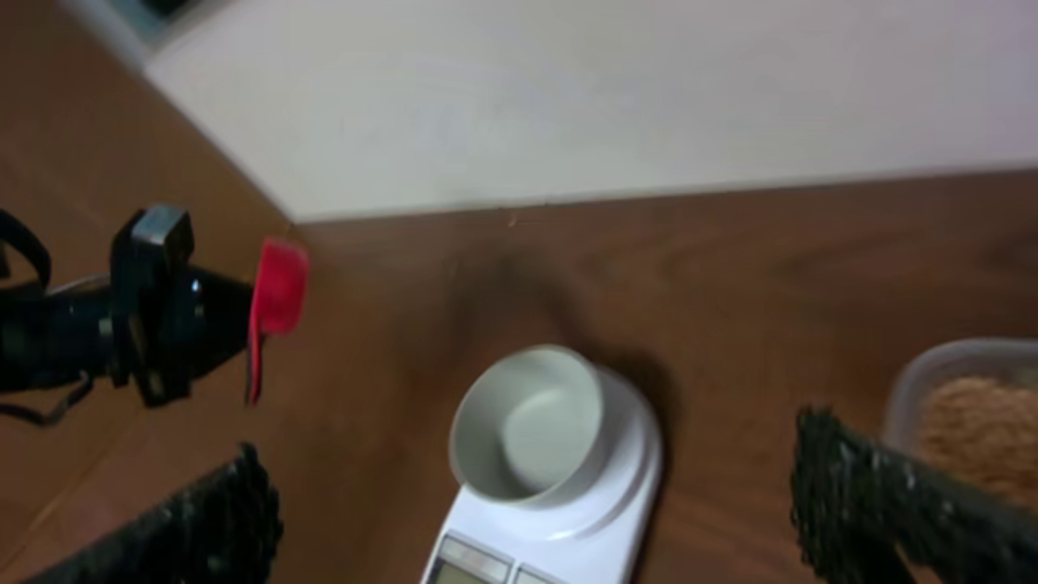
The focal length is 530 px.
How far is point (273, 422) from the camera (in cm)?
65.4
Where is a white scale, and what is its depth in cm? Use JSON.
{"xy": [568, 544], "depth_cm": 36.2}
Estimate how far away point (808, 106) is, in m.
0.44
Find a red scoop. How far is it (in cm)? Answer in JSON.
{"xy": [279, 291], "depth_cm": 33.7}
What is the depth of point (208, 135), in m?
0.91
